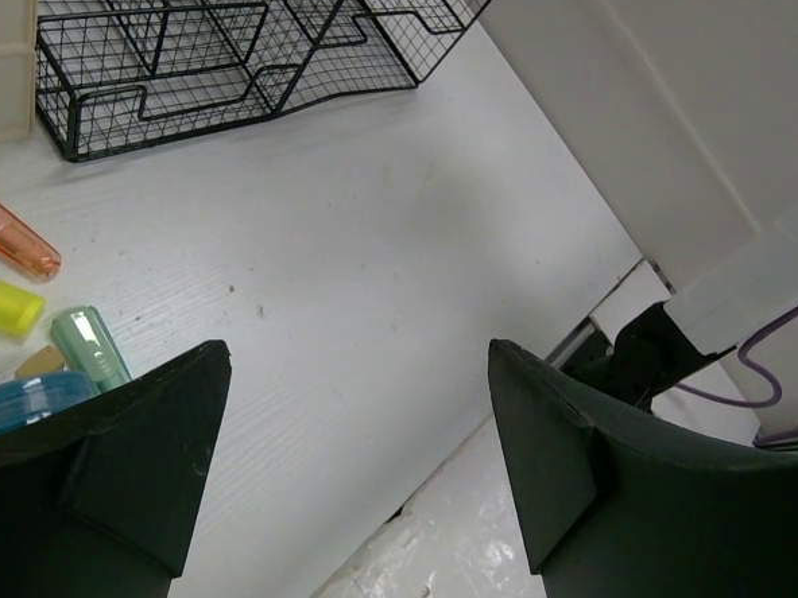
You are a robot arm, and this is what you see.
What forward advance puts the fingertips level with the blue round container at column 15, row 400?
I'd say 35 millimeters.
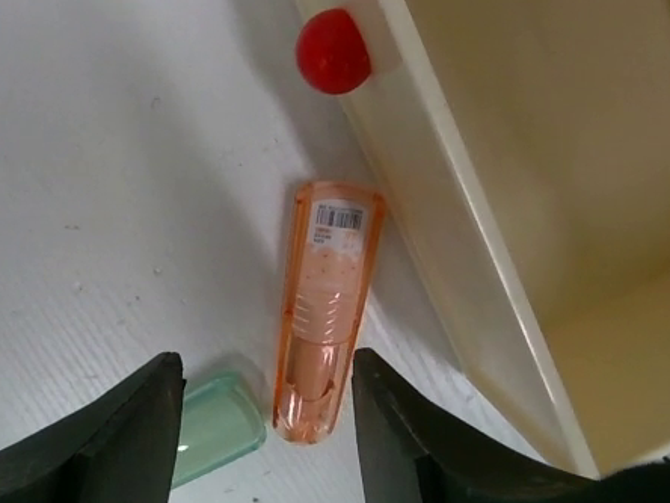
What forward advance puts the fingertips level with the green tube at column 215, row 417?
I'd say 6 millimeters.
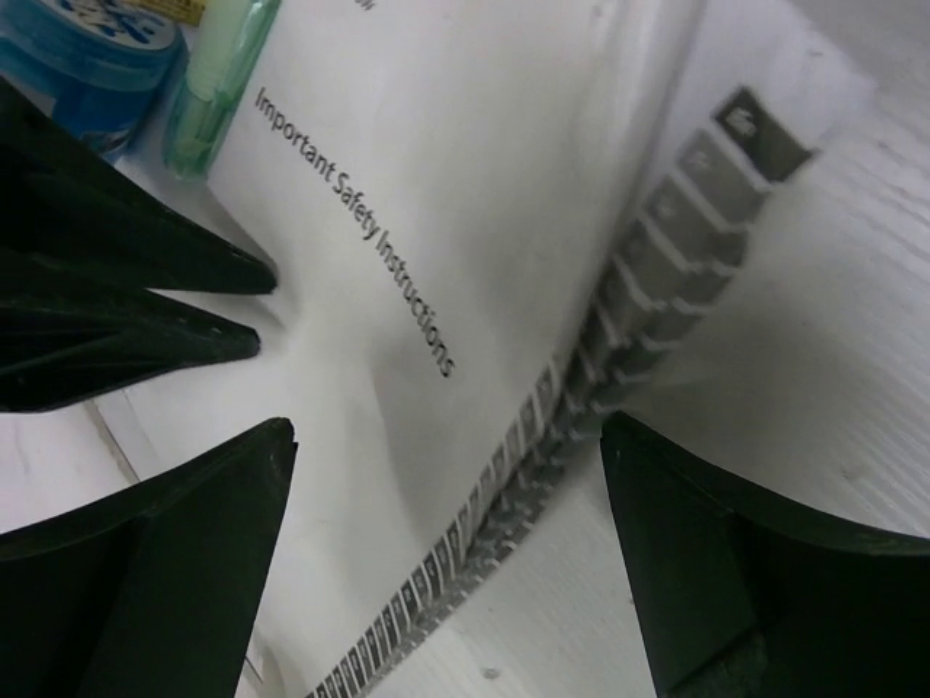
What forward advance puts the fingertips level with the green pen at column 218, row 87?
I'd say 123 millimeters.
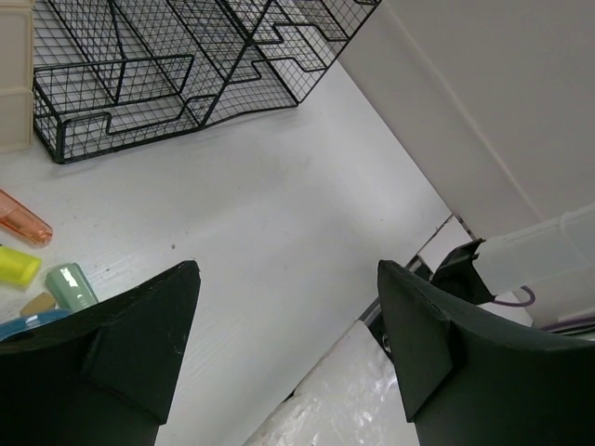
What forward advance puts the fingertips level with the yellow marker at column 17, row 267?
I'd say 82 millimeters.
